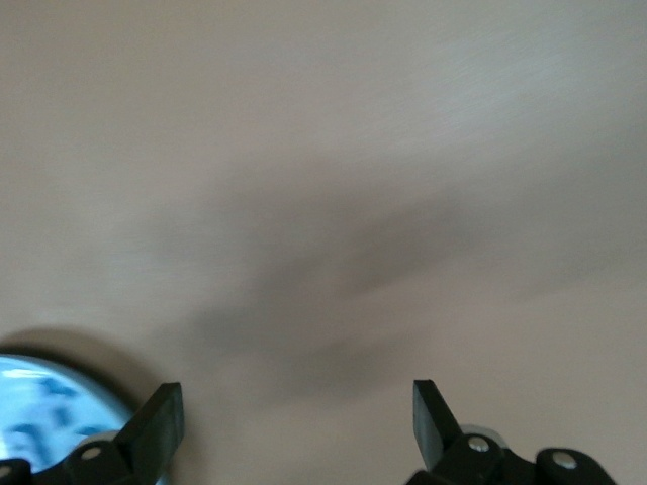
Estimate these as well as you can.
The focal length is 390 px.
How far does the camera sit from point column 399, row 277? (in cm) Return JSON.
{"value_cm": 21.4}

State how much farther from the camera the blue plate seen at column 51, row 379 is than point column 546, row 312. (in cm) Return JSON.
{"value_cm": 4.1}

Which one is farther, camera-wise: point column 107, row 318 or point column 560, row 31? Return JSON.
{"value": "point column 107, row 318"}

is the camera less than 50 cm away from point column 63, row 88
Return JSON.
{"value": true}

what's the real distance point column 5, row 123 to the blue plate seen at column 51, row 379
(in cm) Return JSON.
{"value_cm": 16.0}

If I'm looking through this camera, how far away is point column 102, row 237? (in cm) Return JSON.
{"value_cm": 23.8}

What depth would a depth sensor at the camera report for point column 5, row 123? (in cm) Return JSON.
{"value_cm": 23.4}

